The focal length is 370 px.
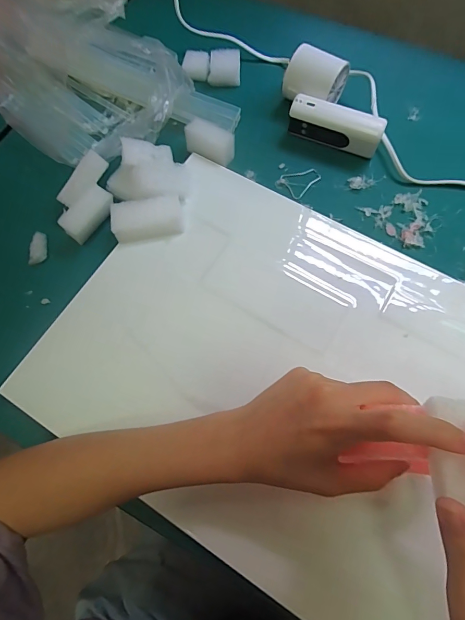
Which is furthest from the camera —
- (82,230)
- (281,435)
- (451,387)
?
(82,230)

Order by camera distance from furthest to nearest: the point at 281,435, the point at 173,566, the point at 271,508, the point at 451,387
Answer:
the point at 173,566 > the point at 451,387 > the point at 271,508 > the point at 281,435

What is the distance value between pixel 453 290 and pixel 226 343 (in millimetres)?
210

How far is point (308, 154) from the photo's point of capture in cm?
39.8

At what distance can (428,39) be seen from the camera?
1.812 feet

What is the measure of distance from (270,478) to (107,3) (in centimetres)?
47.0

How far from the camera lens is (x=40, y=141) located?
0.40 meters

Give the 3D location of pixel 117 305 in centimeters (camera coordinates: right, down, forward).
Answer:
(-10.6, -0.5, 33.7)

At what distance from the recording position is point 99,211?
354mm

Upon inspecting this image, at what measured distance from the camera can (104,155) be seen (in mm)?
393

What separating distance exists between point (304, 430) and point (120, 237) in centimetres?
24.8

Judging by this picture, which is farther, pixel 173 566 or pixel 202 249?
pixel 173 566

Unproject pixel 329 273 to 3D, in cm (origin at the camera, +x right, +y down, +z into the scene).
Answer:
(9.0, -3.4, 34.1)

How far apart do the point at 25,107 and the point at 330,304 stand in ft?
1.33

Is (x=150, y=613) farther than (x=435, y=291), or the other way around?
(x=150, y=613)

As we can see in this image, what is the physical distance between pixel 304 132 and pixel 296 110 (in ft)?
0.08

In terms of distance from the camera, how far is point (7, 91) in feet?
1.41

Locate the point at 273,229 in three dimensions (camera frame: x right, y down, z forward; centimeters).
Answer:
(4.0, -7.9, 36.0)

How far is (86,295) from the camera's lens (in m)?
0.34

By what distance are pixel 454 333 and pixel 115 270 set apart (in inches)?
12.16

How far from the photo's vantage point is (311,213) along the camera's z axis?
36.2cm

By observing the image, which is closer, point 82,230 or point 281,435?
point 281,435

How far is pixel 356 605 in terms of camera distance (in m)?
0.25
